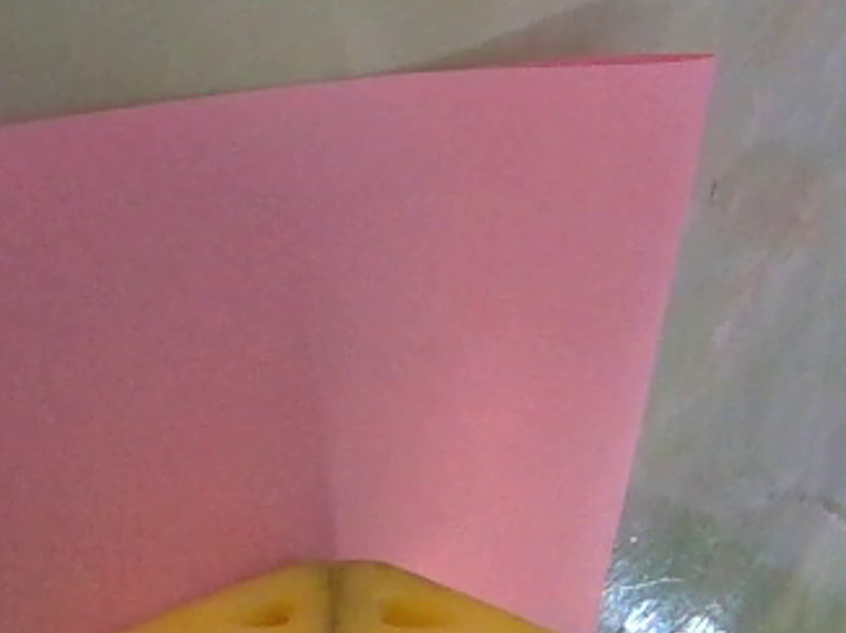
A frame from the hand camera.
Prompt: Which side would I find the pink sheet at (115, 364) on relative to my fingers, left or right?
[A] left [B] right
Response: A

